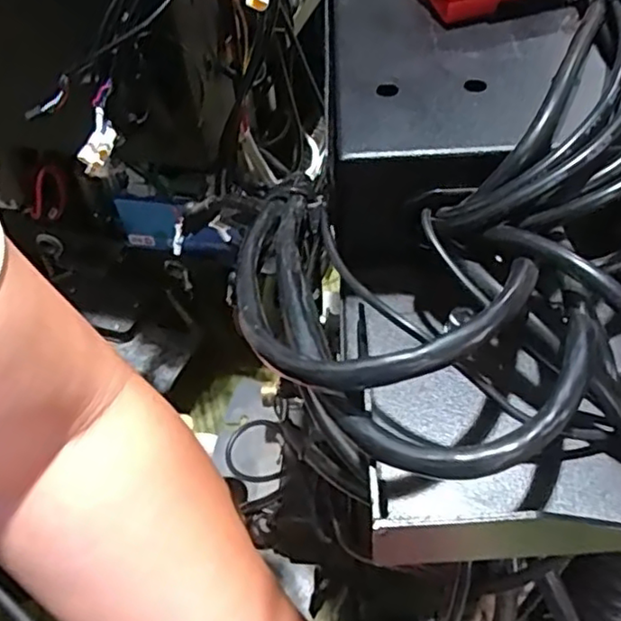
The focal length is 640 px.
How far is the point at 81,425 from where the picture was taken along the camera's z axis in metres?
0.262

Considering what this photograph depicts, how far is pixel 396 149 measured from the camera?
154 mm

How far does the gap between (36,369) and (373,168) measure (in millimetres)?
148

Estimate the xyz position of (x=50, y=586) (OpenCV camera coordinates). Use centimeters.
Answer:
(-10.2, 10.8, 27.0)

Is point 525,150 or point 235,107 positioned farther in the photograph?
point 235,107

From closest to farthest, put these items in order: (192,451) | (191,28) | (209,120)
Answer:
(192,451)
(191,28)
(209,120)

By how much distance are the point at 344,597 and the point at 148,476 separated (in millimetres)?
120

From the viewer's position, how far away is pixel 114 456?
266 mm

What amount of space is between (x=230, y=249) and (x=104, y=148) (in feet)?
0.699

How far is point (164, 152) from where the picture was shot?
0.591m

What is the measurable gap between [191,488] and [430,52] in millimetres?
199

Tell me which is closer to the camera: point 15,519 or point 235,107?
point 15,519

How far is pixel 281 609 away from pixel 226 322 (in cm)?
49.9

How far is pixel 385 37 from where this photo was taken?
18.7cm

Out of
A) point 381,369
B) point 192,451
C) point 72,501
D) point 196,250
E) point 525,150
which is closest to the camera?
point 381,369

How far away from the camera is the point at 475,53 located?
0.177m

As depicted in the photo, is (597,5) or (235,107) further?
(235,107)

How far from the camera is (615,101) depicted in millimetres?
143

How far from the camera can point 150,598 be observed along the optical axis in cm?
26.7

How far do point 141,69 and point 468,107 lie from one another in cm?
41.7

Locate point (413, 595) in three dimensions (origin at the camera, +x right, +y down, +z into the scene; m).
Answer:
(0.049, 0.132, 0.310)

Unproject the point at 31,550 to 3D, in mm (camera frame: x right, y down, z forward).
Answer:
(-107, 92, 264)

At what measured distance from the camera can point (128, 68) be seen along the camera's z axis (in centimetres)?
50.8
